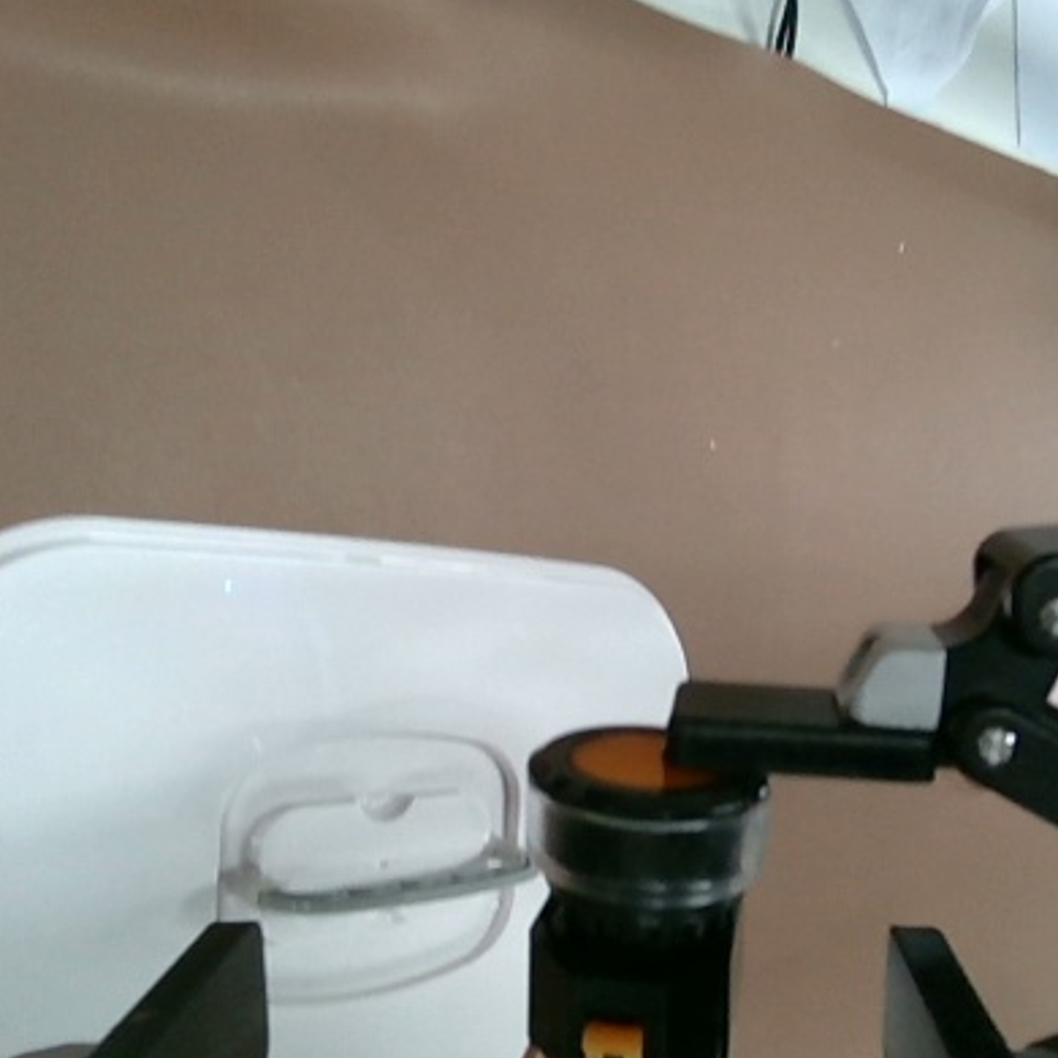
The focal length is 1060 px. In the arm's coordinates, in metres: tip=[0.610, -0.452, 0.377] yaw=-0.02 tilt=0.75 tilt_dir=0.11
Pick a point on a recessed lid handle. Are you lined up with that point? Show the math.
Recessed lid handle: at (381, 842)
Spot straight below the gripper: (532, 966)
Offset right in the picture: about 0.091 m (measured parallel to the ground, though from here the point appears left of the landing spot)
Offset up in the picture: about -0.031 m (measured parallel to the ground, though from here the point appears above the landing spot)
Picture right, in the arm's axes = (cos(yaw), sin(yaw)) = (cos(-0.02), sin(-0.02)) = (1.000, -0.020)
Picture up, in the arm's axes = (-sin(yaw), cos(yaw)) = (0.020, 1.000)
Move = offset right * picture right + offset up * picture up = 0.091 * (1.000, -0.020) + (-0.031) * (0.020, 1.000) = (0.090, -0.033) m
New position = tip + move = (0.610, -0.452) + (0.090, -0.033) = (0.700, -0.485) m
Length of the move = sqrt(0.090^2 + (-0.033)^2) = 0.096 m
Lined up (within 0.02 m)? 0.096 >= 0.02, so no
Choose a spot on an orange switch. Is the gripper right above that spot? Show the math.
Orange switch: at (638, 883)
Spot straight below the gripper: (532, 966)
Offset right in the picture: about 0.013 m
Offset up in the picture: about 0.014 m
Picture right, in the arm's axes = (cos(yaw), sin(yaw)) = (cos(-0.02), sin(-0.02)) = (1.000, -0.020)
Picture up, in the arm's axes = (-sin(yaw), cos(yaw)) = (0.020, 1.000)
Move = offset right * picture right + offset up * picture up = 0.013 * (1.000, -0.020) + 0.014 * (0.020, 1.000) = (0.013, 0.014) m
New position = tip + move = (0.610, -0.452) + (0.013, 0.014) = (0.623, -0.438) m
Length of the move = sqrt(0.013^2 + 0.014^2) = 0.019 m
Lined up (within 0.02 m)? 0.019 < 0.02, so yes
